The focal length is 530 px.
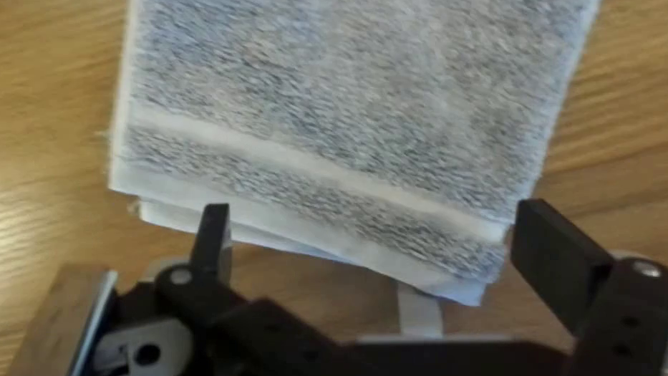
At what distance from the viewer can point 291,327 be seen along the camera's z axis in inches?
3.57

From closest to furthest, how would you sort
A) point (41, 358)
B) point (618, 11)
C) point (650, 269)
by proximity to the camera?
1. point (41, 358)
2. point (650, 269)
3. point (618, 11)

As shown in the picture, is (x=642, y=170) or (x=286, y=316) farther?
(x=642, y=170)

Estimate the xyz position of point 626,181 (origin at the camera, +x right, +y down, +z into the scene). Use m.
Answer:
(0.119, -0.003, 0.225)

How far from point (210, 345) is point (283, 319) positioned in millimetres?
15

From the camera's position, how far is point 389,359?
0.306 ft

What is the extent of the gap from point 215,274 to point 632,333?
0.081 m

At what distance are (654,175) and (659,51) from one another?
49 mm

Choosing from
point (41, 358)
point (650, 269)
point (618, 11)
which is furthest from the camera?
point (618, 11)

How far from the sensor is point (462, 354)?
96 millimetres

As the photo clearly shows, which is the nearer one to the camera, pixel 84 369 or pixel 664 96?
pixel 84 369

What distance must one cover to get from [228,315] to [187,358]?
2.8 cm

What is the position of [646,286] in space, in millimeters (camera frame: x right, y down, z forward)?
(64, 20, 116)

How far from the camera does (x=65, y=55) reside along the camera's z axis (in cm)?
21.6

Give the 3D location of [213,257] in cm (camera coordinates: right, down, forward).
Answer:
(-2.9, 1.6, 12.3)

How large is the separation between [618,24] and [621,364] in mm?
165

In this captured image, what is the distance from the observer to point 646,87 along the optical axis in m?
0.215

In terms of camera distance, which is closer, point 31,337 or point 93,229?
point 31,337

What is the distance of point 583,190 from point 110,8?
0.211 meters

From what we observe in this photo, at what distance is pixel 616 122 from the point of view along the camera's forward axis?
219 millimetres

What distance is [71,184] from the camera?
9.05 inches

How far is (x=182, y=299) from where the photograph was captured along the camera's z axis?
0.105 metres

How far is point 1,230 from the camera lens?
0.237 meters
